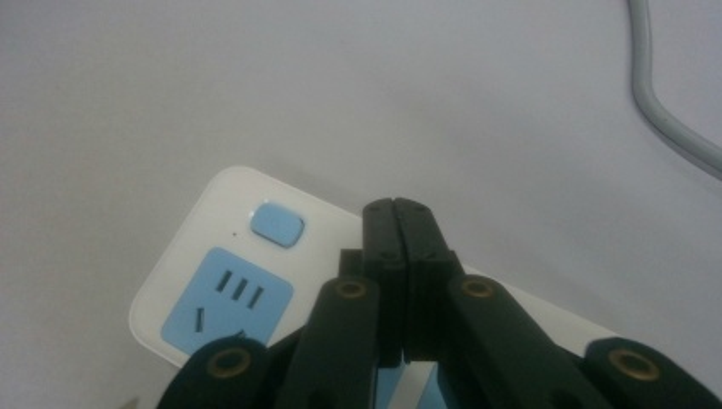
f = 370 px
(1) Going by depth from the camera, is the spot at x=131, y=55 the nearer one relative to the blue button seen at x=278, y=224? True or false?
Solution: false
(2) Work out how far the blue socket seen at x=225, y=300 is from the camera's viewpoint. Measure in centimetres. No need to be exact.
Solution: ~12 cm
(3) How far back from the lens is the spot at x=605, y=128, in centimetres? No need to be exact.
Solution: ~17 cm
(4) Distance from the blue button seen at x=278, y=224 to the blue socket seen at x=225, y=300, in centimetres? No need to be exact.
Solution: ~3 cm
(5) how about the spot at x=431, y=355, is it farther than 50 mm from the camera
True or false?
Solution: true
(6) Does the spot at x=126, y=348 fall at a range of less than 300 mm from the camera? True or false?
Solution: true
